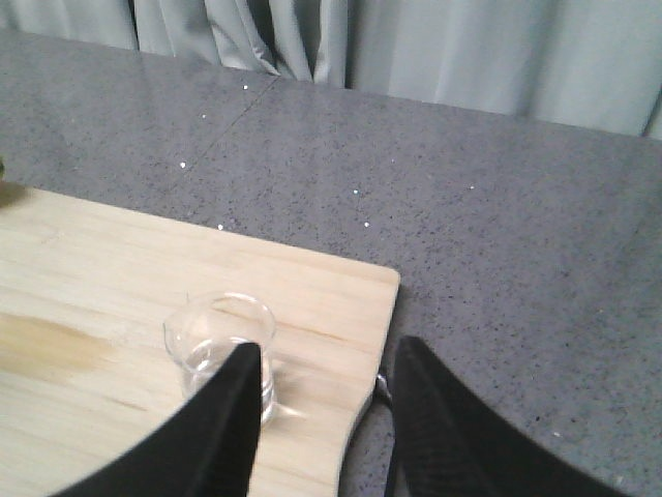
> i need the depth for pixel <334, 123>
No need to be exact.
Approximately 0.55 meters.
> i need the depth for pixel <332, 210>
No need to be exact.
Approximately 0.43 meters.
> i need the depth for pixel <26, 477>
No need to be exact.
Approximately 0.23 meters.
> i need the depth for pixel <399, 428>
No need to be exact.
Approximately 0.12 meters.
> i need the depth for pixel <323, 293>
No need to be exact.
Approximately 0.33 meters.
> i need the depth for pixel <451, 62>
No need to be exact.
Approximately 0.57 meters.
